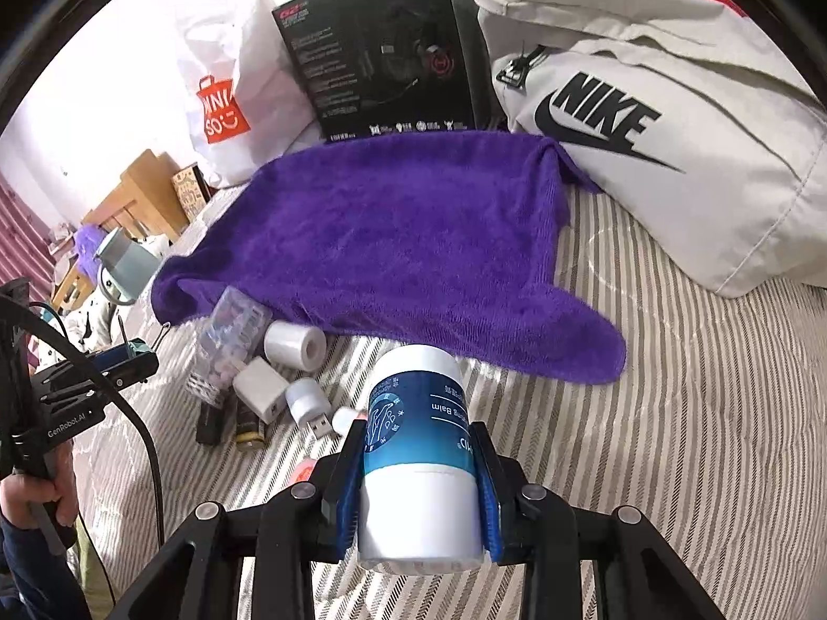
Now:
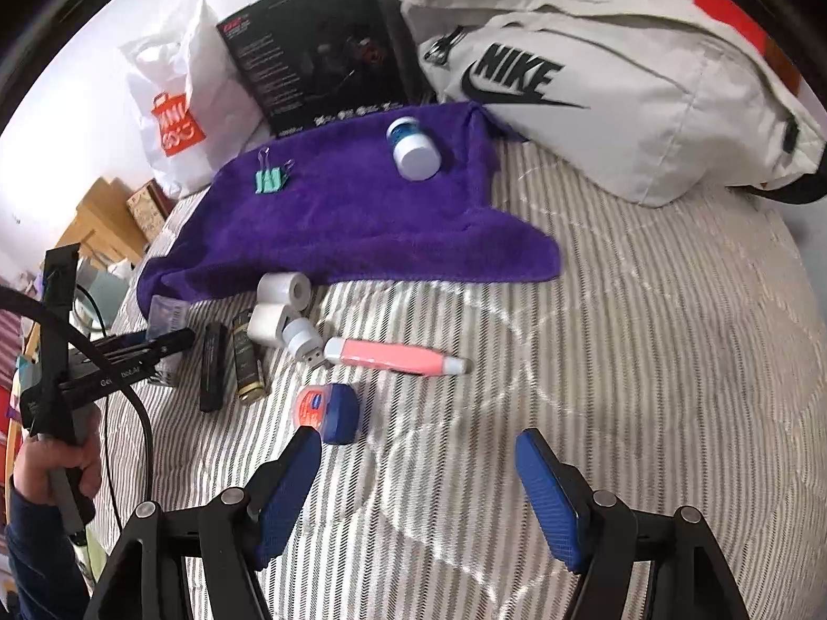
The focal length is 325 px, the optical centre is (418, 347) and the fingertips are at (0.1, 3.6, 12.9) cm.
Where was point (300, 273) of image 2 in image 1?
[318, 325]
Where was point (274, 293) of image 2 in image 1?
[284, 347]
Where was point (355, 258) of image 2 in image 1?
[386, 319]
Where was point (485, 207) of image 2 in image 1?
[548, 283]
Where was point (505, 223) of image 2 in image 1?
[568, 310]
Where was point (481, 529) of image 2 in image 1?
out of view
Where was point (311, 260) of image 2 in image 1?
[335, 306]
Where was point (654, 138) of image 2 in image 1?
[752, 226]
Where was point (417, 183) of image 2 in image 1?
[472, 226]
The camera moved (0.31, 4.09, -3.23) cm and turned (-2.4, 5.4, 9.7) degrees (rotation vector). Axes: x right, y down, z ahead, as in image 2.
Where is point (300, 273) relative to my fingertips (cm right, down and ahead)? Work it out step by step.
Same point in image 1: (318, 325)
Lens distortion: too large to triangulate
Estimated depth ~ 22.1 cm
Right of the camera ~ -8.6 cm
Down from the camera ~ -5.4 cm
From the fingertips = (right, down, depth) - fingertips = (-8.6, -5.4, 22.1) - (0.1, 3.6, 12.9) = (-8.7, -9.0, 9.2) cm
Would closing now pinch that exact spot? no
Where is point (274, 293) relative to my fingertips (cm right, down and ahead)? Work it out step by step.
Same point in image 1: (284, 347)
Lens distortion: too large to triangulate
Estimated depth ~ 21.5 cm
Right of the camera ~ -10.4 cm
Down from the camera ~ -3.9 cm
From the fingertips = (right, down, depth) - fingertips = (-10.4, -3.9, 21.5) - (0.1, 3.6, 12.9) = (-10.5, -7.5, 8.6) cm
Would closing now pinch that exact spot? no
